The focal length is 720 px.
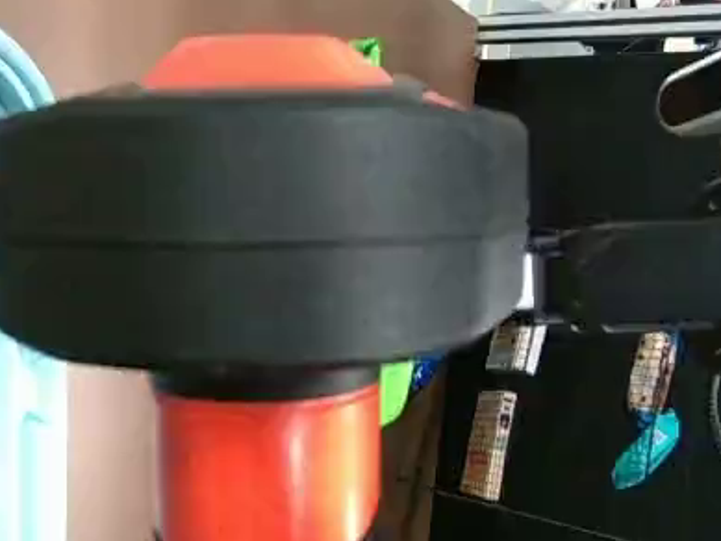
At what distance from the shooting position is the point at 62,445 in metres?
0.341

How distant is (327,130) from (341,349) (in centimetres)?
2.3

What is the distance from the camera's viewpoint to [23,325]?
0.082 m

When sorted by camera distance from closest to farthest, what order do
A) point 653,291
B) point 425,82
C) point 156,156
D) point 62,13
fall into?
point 156,156
point 653,291
point 62,13
point 425,82

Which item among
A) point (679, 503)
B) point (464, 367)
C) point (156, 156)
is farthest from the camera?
point (464, 367)

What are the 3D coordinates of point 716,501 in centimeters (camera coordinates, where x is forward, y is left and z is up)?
(104.8, -52.5, -34.1)

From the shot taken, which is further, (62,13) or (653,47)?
(653,47)

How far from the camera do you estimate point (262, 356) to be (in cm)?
7.5

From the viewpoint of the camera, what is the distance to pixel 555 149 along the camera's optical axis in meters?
1.220

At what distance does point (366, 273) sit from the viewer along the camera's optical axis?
0.077 m

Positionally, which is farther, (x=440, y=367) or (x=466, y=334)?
(x=440, y=367)

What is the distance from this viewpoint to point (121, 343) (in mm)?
77

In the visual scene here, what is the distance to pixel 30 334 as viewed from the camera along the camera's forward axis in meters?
0.082

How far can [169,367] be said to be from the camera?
0.253 feet

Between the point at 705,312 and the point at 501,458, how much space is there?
83.8 centimetres

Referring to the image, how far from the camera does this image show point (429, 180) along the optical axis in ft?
0.261

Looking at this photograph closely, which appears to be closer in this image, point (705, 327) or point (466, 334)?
point (466, 334)

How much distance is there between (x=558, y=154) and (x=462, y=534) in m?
0.706

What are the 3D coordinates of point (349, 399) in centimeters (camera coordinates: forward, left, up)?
(9.6, 0.2, -1.7)

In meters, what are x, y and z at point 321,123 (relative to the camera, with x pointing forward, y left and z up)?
(0.073, 0.004, 0.015)

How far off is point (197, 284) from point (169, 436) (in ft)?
0.104

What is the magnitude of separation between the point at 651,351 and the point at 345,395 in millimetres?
977

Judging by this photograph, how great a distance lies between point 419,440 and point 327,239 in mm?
1215
